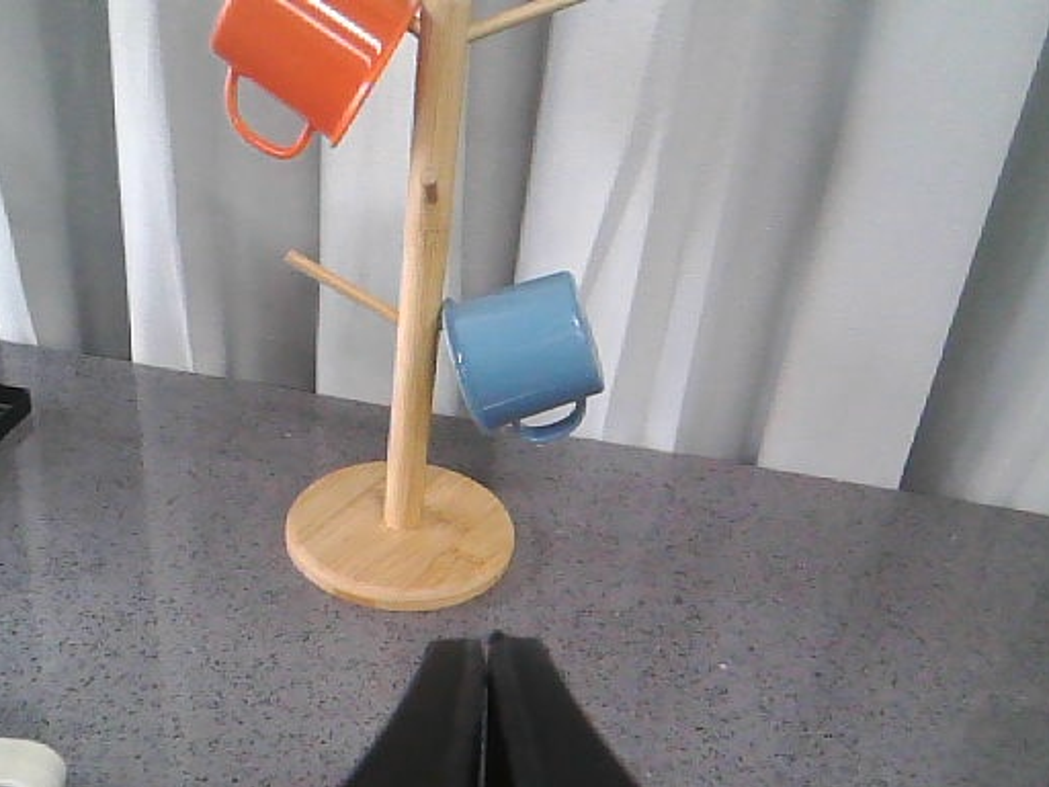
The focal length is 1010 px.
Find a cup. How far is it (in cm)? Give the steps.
Pixel: (521, 347)
Edges: (459, 381), (594, 346)
Size in the image = sqrt((594 - 459)^2 + (381 - 346)^2) = 139 px
Actual size: about 6.8 cm
Depth = focal length * actual size / size in the image = 1010 * 6.8 / 139 = 49.4 cm
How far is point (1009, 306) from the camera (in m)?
0.626
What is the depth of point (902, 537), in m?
0.645
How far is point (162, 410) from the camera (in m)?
0.680
